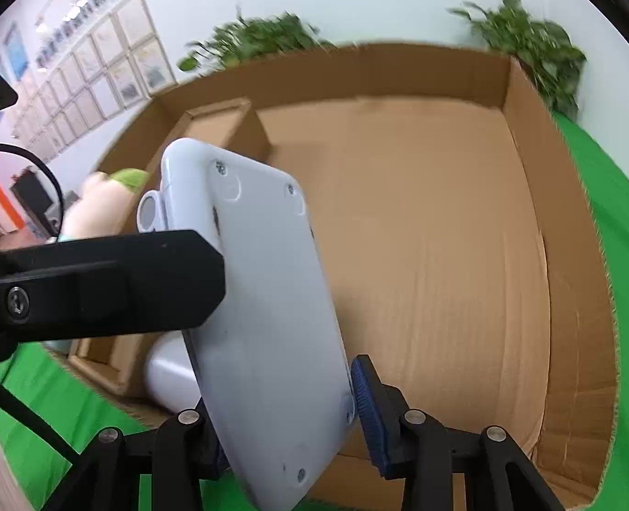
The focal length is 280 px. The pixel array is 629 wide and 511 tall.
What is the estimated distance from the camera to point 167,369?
136mm

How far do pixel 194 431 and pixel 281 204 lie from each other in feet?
0.268

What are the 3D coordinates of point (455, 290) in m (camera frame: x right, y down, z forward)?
(0.087, 0.020, 0.158)

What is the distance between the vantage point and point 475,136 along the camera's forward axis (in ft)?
0.692

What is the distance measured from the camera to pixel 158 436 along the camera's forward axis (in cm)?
6.0

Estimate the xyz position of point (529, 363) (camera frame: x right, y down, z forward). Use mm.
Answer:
(128, 59, 121)

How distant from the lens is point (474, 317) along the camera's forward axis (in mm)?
146

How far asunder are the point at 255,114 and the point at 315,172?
9.4 cm

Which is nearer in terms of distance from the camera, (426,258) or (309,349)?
(309,349)

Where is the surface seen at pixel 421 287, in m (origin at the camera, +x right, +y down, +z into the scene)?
(0.067, 0.019, 0.166)

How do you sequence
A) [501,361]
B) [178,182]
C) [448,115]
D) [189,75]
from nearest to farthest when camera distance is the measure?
1. [178,182]
2. [501,361]
3. [448,115]
4. [189,75]

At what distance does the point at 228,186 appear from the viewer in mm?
79

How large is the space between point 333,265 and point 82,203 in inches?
9.05

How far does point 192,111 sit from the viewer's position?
0.254m

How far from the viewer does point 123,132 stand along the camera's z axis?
0.288m

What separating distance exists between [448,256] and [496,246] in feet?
0.124

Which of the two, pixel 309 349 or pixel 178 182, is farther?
pixel 309 349

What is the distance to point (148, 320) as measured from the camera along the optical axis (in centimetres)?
5.0

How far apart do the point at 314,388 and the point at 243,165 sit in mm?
78

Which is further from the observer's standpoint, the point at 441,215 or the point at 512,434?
the point at 441,215

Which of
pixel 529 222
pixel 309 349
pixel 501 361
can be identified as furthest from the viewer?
pixel 529 222

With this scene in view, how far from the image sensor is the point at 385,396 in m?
0.087

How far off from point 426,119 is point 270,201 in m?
0.220
